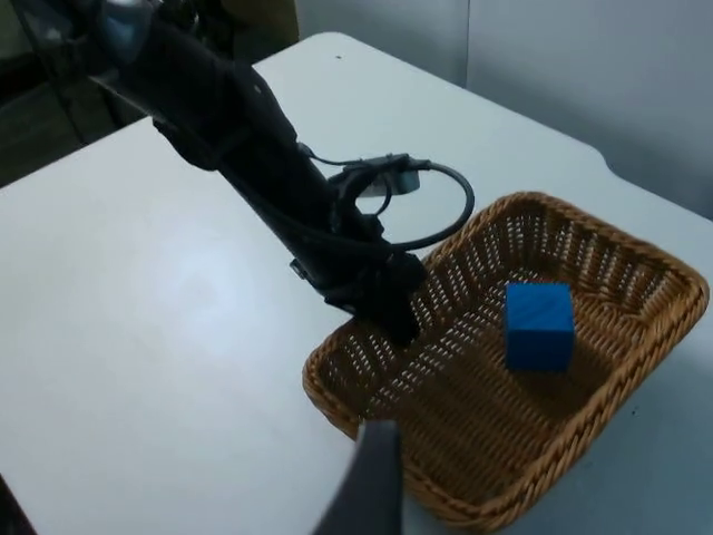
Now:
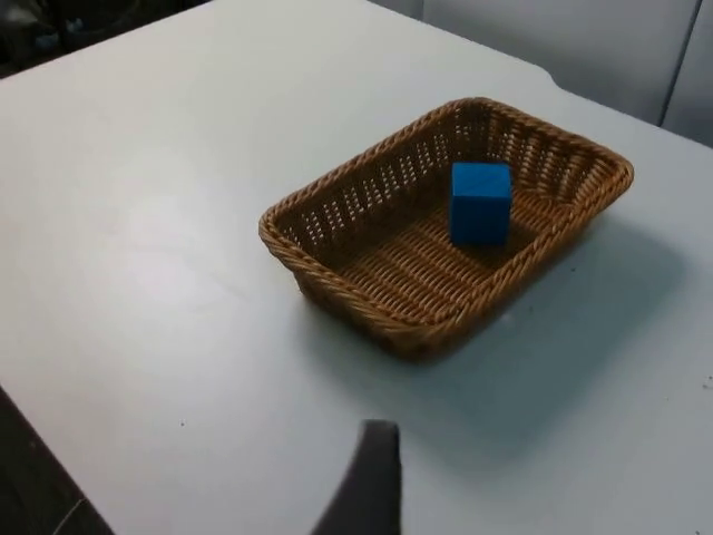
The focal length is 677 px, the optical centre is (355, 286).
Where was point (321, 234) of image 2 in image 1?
[368, 366]
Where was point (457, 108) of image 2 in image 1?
[508, 207]
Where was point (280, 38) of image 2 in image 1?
[314, 97]
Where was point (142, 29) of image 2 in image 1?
hidden
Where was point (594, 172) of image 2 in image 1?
[663, 284]
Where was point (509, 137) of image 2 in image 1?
[567, 236]
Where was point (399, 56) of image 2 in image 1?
[441, 116]
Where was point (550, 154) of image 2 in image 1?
[614, 259]
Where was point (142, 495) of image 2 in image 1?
out of view
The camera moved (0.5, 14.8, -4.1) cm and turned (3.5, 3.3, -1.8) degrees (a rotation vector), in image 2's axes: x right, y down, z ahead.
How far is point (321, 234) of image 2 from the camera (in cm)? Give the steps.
In image 1: (368, 366)
Lens distortion: small
Without the rotation = (368, 366) rotated by (-3.5, -3.3, 1.8) degrees = (326, 408)
Disparity in y = 408 − 234 = 174 px
Pixels from centre = 408 − 286 = 122 px
Depth = (focal length × move down − pixels from centre × move ahead) / disparity = (677 × 14.8 − 122 × (-4.1)) / 174 = (10019.6 − (-500.2)) / 174 = 10519.8 / 174 = 60.5 cm
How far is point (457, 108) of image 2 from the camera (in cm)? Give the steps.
In image 1: (508, 207)
Lens distortion: small
Without the rotation = (508, 207) rotated by (-3.5, -3.3, 1.8) degrees = (469, 253)
Disparity in y = 253 − 108 = 145 px
Pixels from centre = 253 − 286 = -33 px
Depth = (focal length × move down − pixels from centre × move ahead) / disparity = (677 × 14.8 − (-33) × (-4.1)) / 145 = (10019.6 − 135.3) / 145 = 9884.3 / 145 = 68.2 cm
